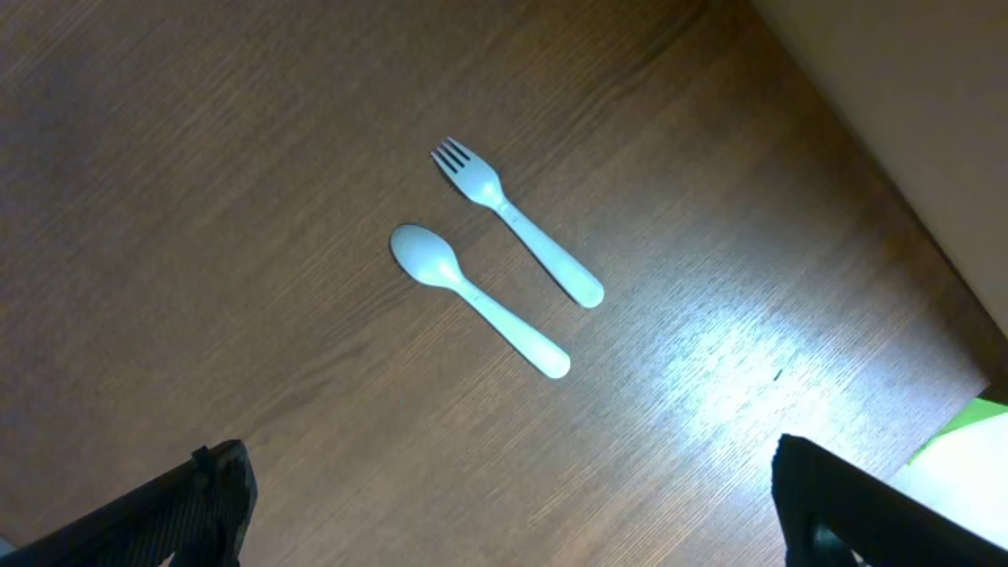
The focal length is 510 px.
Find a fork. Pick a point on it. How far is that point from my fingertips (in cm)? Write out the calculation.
Where the fingertips would meet: pixel (498, 469), depth ≈ 9.5 cm
Fork: pixel (463, 166), depth ≈ 35.3 cm
Ahead = object depth − fingertip depth = 35.3 − 9.5 = 25.8 cm
Right of the fingertips ≈ -2.4 cm
Down from the fingertips ≈ -11.5 cm
Total distance = √(ahead² + right² + down²) = √(25.8² + (-2.4)² + (-11.5)²) = 28.3 cm
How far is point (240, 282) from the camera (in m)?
0.351
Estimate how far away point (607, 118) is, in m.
0.367
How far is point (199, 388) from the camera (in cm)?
35.4
